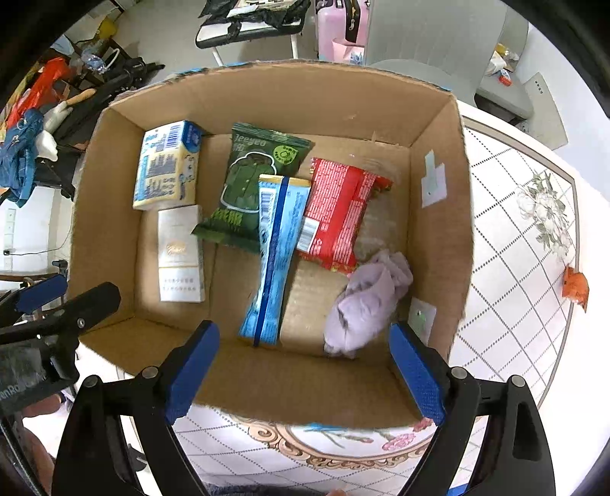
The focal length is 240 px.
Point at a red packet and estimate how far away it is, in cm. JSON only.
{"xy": [342, 188], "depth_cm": 20.1}
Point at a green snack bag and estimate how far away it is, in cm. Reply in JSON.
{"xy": [259, 150], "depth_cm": 20.3}
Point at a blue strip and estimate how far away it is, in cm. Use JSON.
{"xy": [284, 181], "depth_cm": 19.0}
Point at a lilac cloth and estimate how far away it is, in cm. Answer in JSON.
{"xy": [361, 312], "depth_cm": 18.4}
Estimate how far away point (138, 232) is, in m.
0.25
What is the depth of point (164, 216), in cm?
23.1
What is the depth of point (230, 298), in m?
0.24
